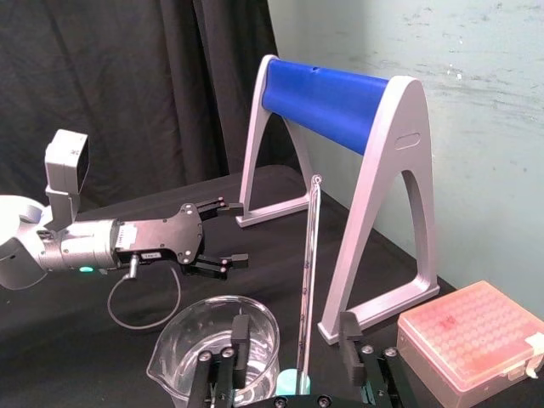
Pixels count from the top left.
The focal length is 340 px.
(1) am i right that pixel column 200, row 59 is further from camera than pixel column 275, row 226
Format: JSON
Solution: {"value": true}
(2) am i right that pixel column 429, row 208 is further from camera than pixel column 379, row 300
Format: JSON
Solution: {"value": false}
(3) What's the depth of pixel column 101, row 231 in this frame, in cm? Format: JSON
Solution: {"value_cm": 37.0}
